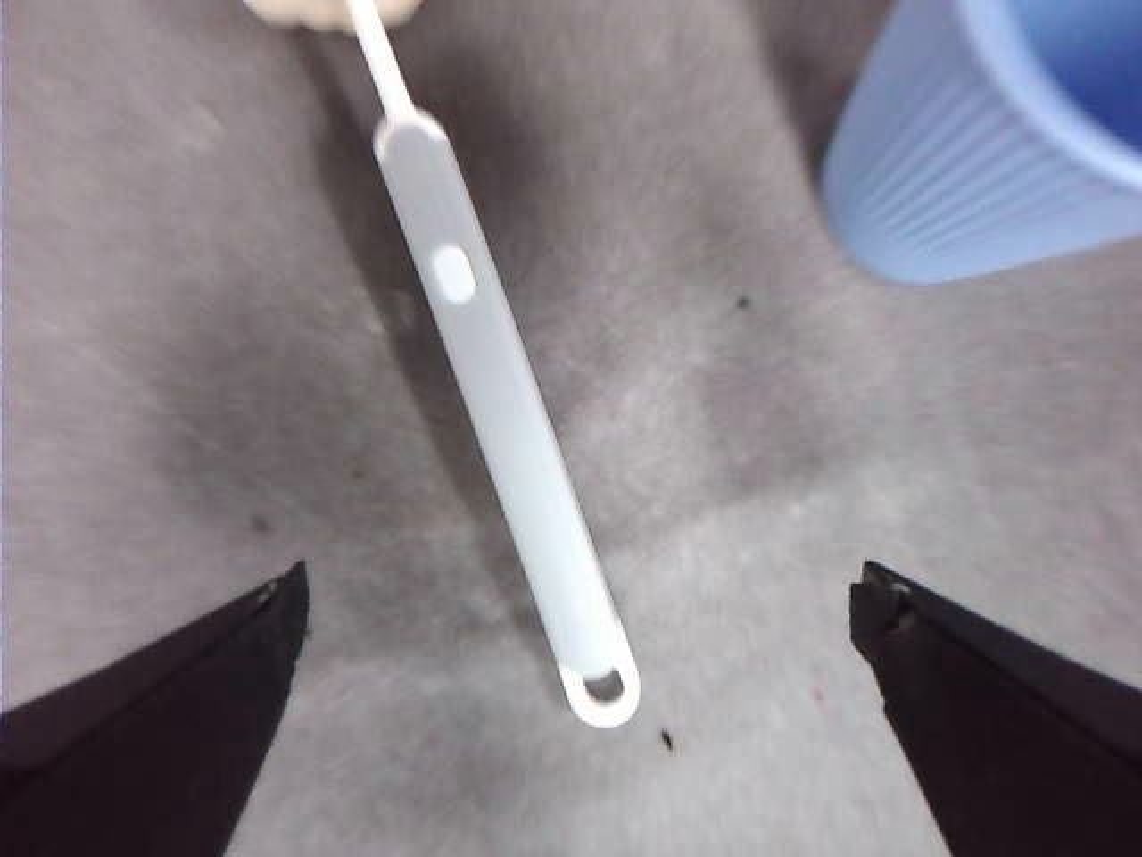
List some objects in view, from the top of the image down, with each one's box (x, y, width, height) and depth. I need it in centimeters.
blue plastic cup: [823, 0, 319, 284]; 14.4 cm
white brush: [350, 0, 291, 728]; 21.1 cm

